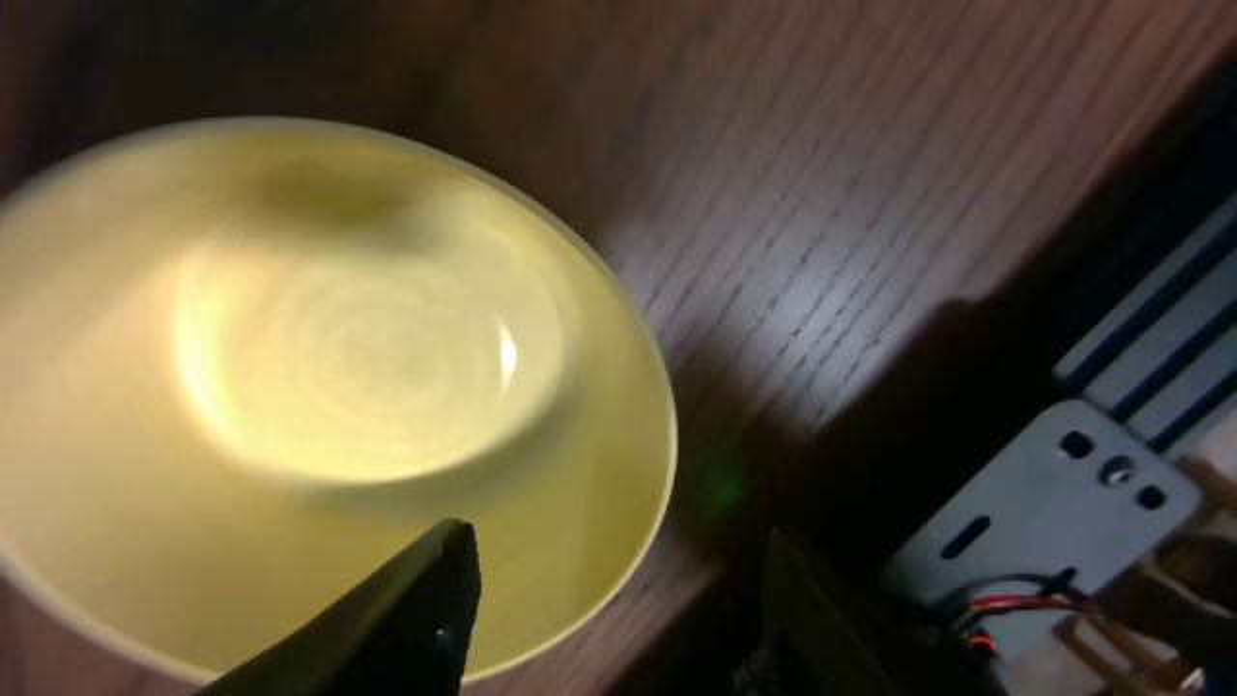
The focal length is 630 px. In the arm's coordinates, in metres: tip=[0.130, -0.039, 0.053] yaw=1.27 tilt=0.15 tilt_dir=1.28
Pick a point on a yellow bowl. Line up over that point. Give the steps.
Yellow bowl: pixel (329, 350)
Spot straight below the gripper: (575, 388)
Offset right in the image ≈ -0.055 m
Offset up in the image ≈ 0.010 m
Image right, in the arm's axes = (cos(yaw), sin(yaw)) = (cos(1.27), sin(1.27)) = (0.296, 0.955)
Image up, in the arm's axes = (-sin(yaw), cos(yaw)) = (-0.955, 0.296)
Move = offset right × image right + offset up × image up = -0.055 × (0.296, 0.955) + 0.010 × (-0.955, 0.296) = (-0.026, -0.050) m
Target = tip + move = (0.130, -0.039) + (-0.026, -0.050) = (0.104, -0.089) m
Distance to move = √((-0.026)² + (-0.050)²) = 0.056 m
Lined up already (within 0.02 m)? 0.056 ≥ 0.02, so no
